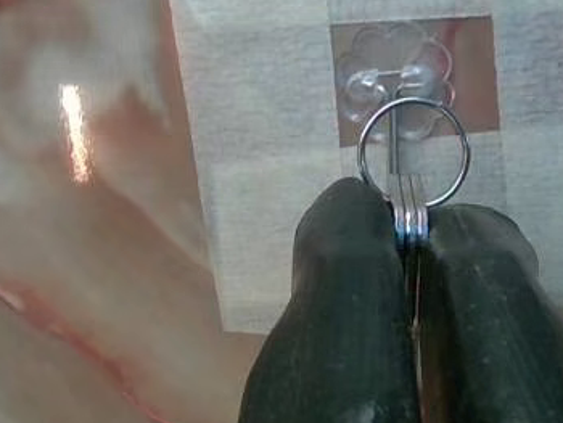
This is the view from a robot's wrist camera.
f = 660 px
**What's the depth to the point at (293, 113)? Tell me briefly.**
Depth: 129 millimetres.

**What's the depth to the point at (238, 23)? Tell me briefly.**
Depth: 127 millimetres.

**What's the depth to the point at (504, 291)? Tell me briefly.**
Depth: 68 millimetres.

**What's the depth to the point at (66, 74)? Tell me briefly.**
Depth: 148 millimetres.

